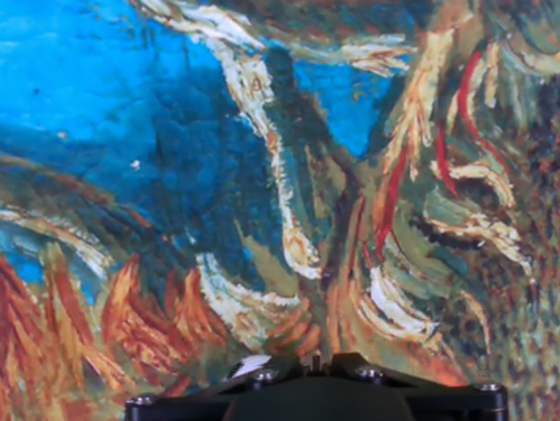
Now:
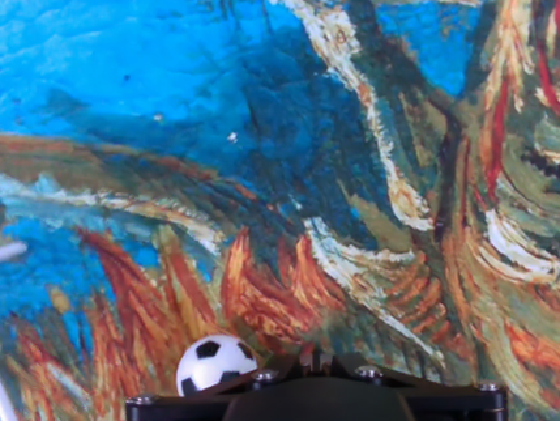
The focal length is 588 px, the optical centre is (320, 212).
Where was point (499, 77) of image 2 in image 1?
[399, 146]
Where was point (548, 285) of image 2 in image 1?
[420, 343]
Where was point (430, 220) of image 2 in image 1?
[318, 269]
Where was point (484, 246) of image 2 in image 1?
[365, 300]
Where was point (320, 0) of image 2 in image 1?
[241, 47]
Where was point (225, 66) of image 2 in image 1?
[137, 94]
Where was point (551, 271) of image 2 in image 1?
[423, 330]
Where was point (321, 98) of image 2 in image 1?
[230, 140]
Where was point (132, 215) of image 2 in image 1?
[21, 228]
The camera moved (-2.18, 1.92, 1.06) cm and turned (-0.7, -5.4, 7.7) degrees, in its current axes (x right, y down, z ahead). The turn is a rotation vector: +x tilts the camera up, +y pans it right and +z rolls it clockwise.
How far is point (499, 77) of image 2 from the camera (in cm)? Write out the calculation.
In image 1: (399, 146)
Lens distortion: small
With the camera's turn undone = (399, 146) rotated by (0.7, 5.4, -7.7) degrees = (446, 124)
Shift in x = 446 − 499 = -53 px
Pixels from centre = 446 − 320 = 126 px
Depth = (focal length × move right − pixels from centre × move ahead) ÷ shift = (588 × (-2.18) − 126 × 1.06) ÷ (-53) = (-1281.84 − 133.56) ÷ (-53) = -1415.4 ÷ (-53) = 26.7 cm
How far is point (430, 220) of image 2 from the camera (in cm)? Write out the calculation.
In image 1: (318, 269)
Lens distortion: small
With the camera's turn undone = (318, 269) rotated by (0.7, 5.4, -7.7) degrees = (381, 258)
Shift in x = 381 − 430 = -49 px
Pixels from centre = 381 − 320 = 61 px
Depth = (focal length × move right − pixels from centre × move ahead) ÷ shift = (588 × (-2.18) − 61 × 1.06) ÷ (-49) = (-1281.84 − 64.66) ÷ (-49) = -1346.5 ÷ (-49) = 27.5 cm
